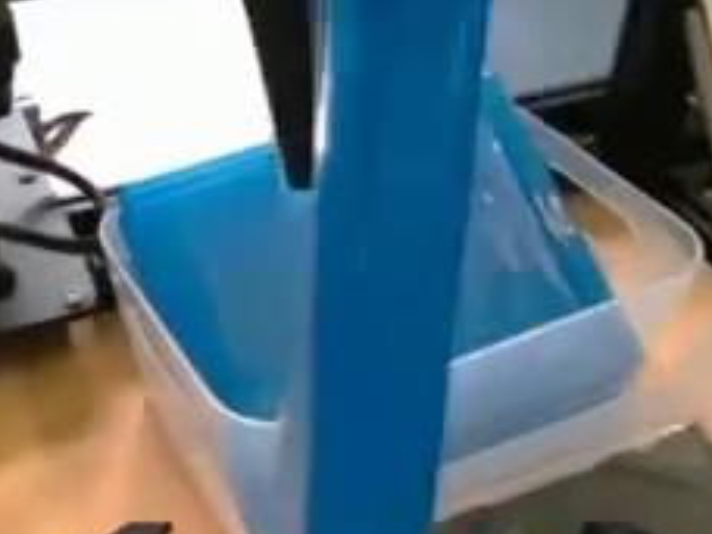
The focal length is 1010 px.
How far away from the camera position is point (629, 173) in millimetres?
561

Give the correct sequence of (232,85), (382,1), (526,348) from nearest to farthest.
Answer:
(382,1)
(526,348)
(232,85)

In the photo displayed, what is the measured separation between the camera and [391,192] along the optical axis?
11.7cm

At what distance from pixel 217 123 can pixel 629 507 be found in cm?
34.7

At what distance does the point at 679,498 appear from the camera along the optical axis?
0.351m

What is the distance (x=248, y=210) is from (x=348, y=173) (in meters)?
0.279

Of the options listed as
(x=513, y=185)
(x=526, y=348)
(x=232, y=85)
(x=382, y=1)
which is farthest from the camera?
(x=232, y=85)

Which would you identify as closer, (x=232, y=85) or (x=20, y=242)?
(x=20, y=242)

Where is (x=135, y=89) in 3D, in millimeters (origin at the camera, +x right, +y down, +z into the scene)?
(-137, -108, 629)

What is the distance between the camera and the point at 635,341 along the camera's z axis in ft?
1.186

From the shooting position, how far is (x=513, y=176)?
1.374ft

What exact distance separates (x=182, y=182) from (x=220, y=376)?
75mm

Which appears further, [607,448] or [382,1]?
[607,448]

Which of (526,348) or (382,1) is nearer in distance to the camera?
(382,1)

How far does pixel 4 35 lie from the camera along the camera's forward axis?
14.89 inches

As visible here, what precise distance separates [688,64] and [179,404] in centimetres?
31.8

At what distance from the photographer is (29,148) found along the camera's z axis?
0.527 m

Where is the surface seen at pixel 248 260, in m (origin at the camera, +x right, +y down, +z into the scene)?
(-0.042, -0.002, 0.389)

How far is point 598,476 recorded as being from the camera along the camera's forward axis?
1.159ft

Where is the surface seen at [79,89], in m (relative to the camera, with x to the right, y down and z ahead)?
(-0.172, -0.109, 0.626)

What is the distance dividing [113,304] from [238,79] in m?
0.232

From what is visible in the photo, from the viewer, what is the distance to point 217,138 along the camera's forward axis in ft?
1.917

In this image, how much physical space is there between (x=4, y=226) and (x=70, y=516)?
13.6cm
